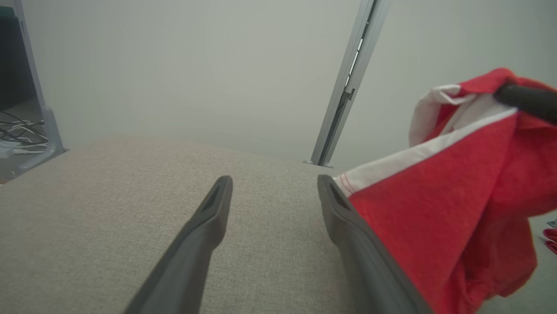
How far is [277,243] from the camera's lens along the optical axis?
0.238m

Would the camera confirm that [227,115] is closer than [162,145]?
No

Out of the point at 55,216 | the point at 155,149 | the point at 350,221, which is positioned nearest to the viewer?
the point at 350,221

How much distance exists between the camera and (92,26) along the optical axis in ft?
1.883

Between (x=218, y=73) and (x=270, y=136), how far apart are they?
247 millimetres

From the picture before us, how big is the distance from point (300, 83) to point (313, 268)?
538 mm

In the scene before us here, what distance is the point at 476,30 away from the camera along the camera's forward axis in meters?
0.536

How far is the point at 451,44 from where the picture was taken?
558mm

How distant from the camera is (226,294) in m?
0.183

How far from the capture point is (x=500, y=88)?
0.130 metres

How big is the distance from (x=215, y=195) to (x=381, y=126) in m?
0.706

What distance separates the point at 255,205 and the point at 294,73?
0.466 meters

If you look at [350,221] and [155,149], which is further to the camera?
[155,149]

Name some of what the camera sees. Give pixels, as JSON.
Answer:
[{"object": "garment", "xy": [444, 209]}]

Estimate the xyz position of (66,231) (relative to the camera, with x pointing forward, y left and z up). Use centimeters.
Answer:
(20.2, 21.3, -6.7)

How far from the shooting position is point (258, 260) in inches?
8.50

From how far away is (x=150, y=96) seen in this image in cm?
66.7

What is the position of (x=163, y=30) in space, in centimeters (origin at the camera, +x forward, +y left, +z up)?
(57.5, 32.0, 37.3)
